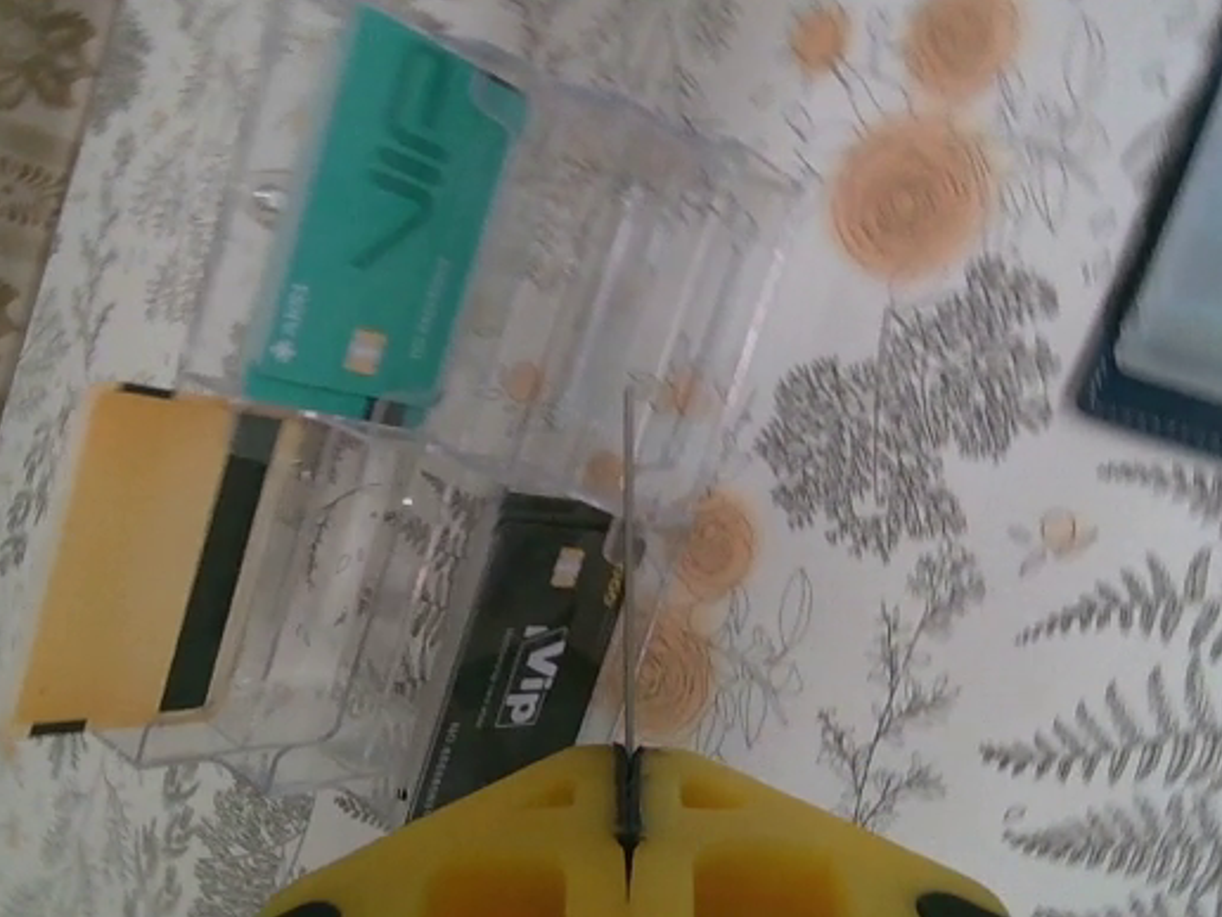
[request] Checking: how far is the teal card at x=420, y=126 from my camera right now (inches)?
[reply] 8.8 inches
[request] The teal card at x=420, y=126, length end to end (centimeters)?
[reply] 9.5 centimeters
